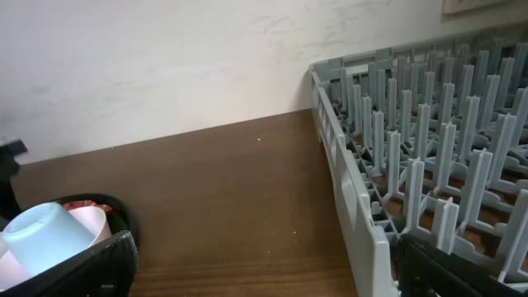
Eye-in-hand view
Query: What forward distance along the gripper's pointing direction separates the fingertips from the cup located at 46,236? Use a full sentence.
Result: Along the gripper's pointing direction, the cup located at 46,236 lies ahead of the fingertips by 15.0 centimetres.
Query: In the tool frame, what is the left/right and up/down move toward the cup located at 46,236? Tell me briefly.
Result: Shift 23.6 centimetres left and 13.8 centimetres down.
